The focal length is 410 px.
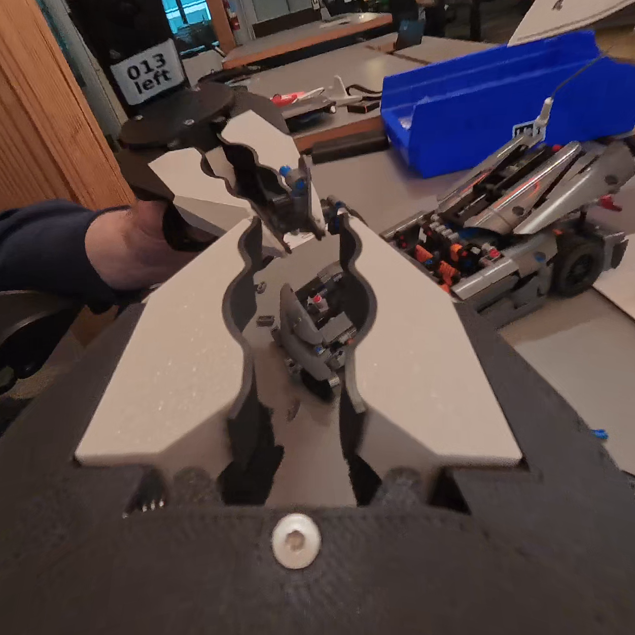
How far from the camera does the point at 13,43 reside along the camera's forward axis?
0.498m

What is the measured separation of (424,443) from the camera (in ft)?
0.226

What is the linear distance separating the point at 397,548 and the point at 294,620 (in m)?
0.014

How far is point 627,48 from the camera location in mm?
257

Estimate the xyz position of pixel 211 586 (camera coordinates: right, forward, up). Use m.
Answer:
(-0.012, 0.050, -0.029)

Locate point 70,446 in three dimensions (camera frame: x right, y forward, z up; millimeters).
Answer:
(-39, 66, -19)

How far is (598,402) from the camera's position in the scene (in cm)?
26.0

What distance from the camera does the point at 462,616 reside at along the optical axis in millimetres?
50

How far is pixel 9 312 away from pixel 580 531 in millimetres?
388

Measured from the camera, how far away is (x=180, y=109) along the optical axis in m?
0.226

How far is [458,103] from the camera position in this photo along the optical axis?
0.458 meters

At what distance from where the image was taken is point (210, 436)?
70mm

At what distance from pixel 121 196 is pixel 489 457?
2.665ft

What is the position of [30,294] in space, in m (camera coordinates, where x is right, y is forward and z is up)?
(-0.242, 0.333, 0.022)

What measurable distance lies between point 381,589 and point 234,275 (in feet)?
0.228

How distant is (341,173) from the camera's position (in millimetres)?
617
